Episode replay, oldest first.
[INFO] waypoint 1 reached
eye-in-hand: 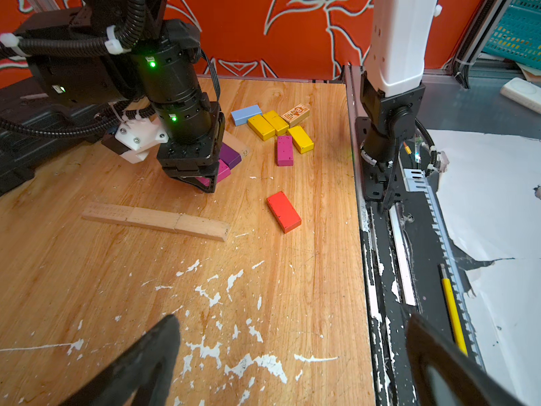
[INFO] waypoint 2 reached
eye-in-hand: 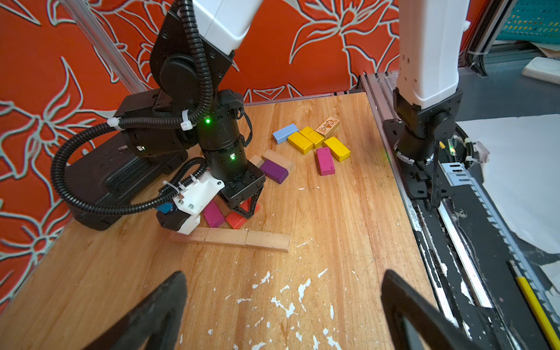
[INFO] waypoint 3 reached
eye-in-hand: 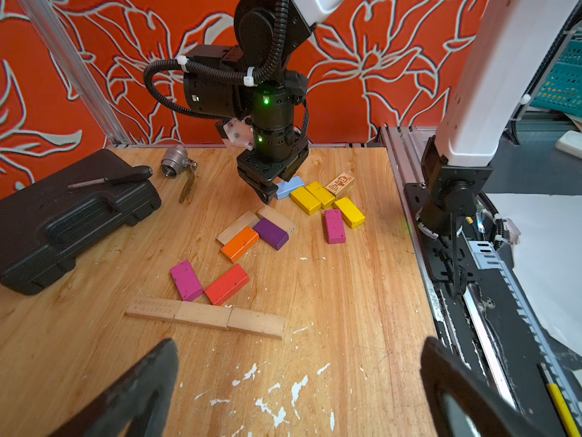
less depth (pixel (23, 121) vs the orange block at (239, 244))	The orange block at (239, 244)
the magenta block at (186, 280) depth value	38.1 centimeters
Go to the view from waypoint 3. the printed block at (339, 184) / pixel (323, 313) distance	24.0 centimeters
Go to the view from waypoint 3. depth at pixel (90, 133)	64.6 centimeters
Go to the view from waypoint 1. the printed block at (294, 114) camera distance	47.2 centimeters
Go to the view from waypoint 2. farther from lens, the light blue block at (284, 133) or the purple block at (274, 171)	The light blue block
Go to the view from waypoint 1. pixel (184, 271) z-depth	33.3 centimeters
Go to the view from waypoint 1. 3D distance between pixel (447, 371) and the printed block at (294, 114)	46.2 centimeters
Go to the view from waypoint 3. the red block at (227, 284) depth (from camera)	37.2 centimeters
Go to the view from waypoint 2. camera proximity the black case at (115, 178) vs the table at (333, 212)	The table
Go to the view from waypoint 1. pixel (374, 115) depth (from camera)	31.8 centimeters
